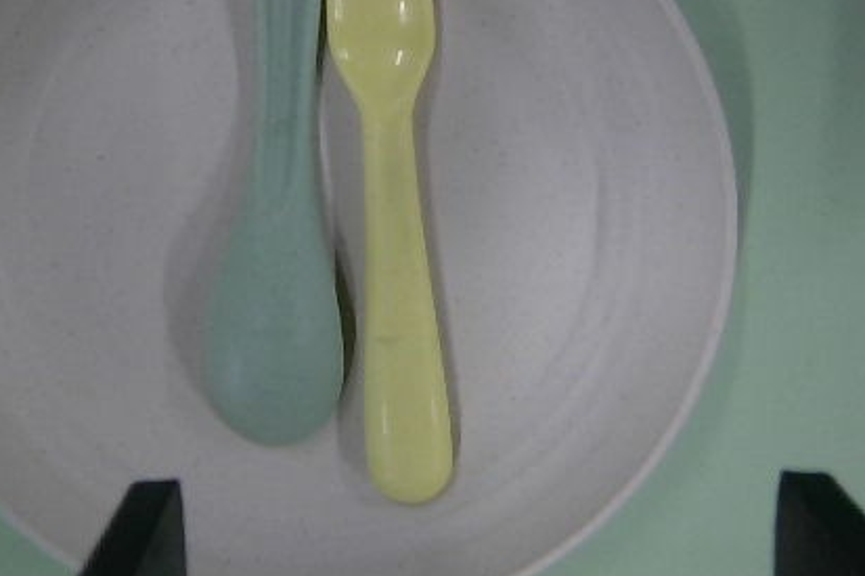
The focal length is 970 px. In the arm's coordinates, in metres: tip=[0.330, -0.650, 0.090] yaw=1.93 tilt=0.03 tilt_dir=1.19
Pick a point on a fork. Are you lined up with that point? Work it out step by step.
Fork: pixel (382, 7)
Going straight down, the gripper lands at: (445, 341)
Error right in the image ~ -0.013 m
Error up in the image ~ 0.083 m
Image right, in the arm's axes = (cos(yaw), sin(yaw)) = (cos(1.93), sin(1.93)) = (-0.352, 0.936)
Image up, in the arm's axes = (-sin(yaw), cos(yaw)) = (-0.936, -0.352)
Move = error right * image right + error up * image up = -0.013 * (-0.352, 0.936) + 0.083 * (-0.936, -0.352) = (-0.073, -0.041) m
Goal = tip + move = (0.330, -0.650) + (-0.073, -0.041) = (0.257, -0.691) m
Distance to move = sqrt((-0.073)**2 + (-0.041)**2) = 0.084 m
Lined up (within 0.02 m)? 0.084 >= 0.02, so no
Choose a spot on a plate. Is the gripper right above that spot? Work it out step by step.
Plate: pixel (59, 153)
Going straight down, the gripper lands at: (445, 341)
Error right in the image ~ -0.093 m
Error up in the image ~ 0.050 m
Image right, in the arm's axes = (cos(yaw), sin(yaw)) = (cos(1.93), sin(1.93)) = (-0.352, 0.936)
Image up, in the arm's axes = (-sin(yaw), cos(yaw)) = (-0.936, -0.352)
Move = error right * image right + error up * image up = -0.093 * (-0.352, 0.936) + 0.050 * (-0.936, -0.352) = (-0.014, -0.105) m
Goal = tip + move = (0.330, -0.650) + (-0.014, -0.105) = (0.316, -0.755) m
Distance to move = sqrt((-0.014)**2 + (-0.105)**2) = 0.106 m
Lined up (within 0.02 m)? 0.106 >= 0.02, so no
